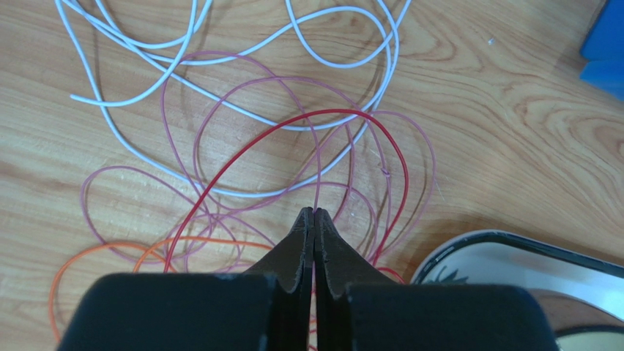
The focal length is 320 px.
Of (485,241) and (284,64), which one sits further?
(485,241)

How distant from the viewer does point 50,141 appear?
15.8 centimetres

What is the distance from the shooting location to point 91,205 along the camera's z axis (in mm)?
170

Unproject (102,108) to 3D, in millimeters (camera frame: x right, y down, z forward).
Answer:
(-107, -35, 155)

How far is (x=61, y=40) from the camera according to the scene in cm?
14.6

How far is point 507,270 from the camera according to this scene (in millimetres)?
206

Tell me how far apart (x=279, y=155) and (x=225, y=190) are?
0.117 feet

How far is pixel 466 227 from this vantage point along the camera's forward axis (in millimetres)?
199

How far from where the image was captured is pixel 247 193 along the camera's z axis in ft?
0.58

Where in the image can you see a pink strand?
(316, 168)

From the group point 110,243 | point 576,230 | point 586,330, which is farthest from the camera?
point 576,230

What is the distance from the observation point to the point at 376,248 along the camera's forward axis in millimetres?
197

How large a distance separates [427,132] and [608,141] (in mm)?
118

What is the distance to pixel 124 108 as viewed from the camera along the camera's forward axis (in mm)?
157

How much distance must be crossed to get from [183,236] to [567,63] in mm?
238

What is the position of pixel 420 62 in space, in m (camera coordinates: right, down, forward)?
(0.055, -0.061, 0.166)

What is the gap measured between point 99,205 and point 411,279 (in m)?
0.18

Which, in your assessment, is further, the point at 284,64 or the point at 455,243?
the point at 455,243
